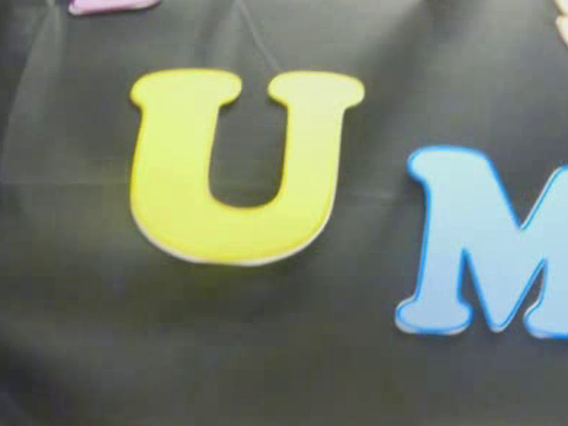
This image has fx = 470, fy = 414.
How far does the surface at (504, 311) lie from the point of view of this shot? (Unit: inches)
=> 25.7 in.
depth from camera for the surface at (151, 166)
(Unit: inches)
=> 27.4 in.
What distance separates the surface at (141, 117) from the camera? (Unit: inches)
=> 27.5 in.
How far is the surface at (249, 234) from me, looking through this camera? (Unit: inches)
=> 27.0 in.
